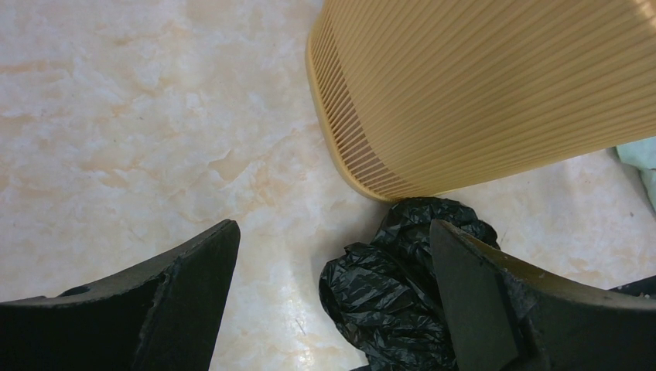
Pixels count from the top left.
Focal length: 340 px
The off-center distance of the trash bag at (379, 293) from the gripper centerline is 0.043 m right.
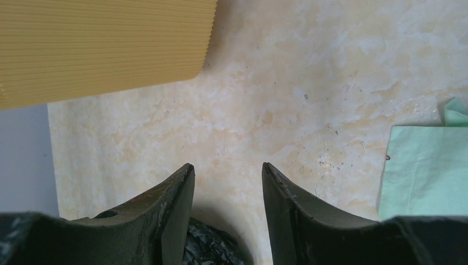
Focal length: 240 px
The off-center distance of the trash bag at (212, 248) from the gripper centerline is 0.028 m left.
